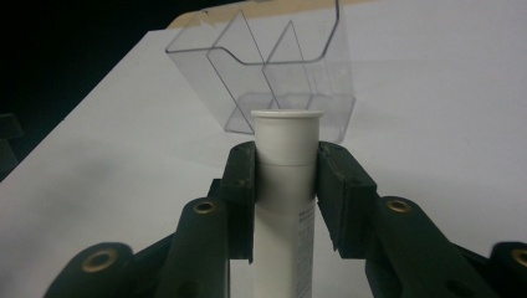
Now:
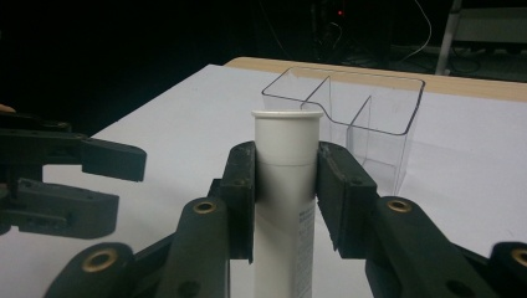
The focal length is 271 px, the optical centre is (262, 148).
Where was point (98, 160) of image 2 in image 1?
moved
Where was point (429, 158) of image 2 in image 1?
[379, 78]
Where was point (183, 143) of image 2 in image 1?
[129, 126]
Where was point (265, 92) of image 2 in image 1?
[169, 49]
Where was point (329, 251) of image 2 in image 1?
hidden
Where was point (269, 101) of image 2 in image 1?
[177, 59]
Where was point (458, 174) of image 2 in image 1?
[410, 88]
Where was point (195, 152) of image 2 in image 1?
[141, 132]
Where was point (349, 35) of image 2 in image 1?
out of view
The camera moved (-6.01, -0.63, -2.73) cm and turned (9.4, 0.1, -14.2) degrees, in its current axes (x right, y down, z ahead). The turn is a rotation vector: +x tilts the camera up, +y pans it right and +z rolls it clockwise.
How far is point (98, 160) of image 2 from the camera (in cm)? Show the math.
In image 1: it moved, so can't triangulate
Estimated depth ≈ 17.7 cm
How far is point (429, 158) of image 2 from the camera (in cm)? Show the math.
In image 1: (379, 78)
Lens distortion: small
Without the rotation = (379, 78) rotated by (-9.4, -0.1, 14.2) degrees = (384, 153)
Shift in x = 384 - 429 = -45 px
Pixels from centre = 384 - 262 = 122 px
Depth = (focal length × move right - pixels from centre × move ahead) / shift = (271 × (-6.01) - 122 × (-2.73)) / (-45) = (-1628.71 - (-333.06)) / (-45) = -1295.65 / (-45) = 28.8 cm
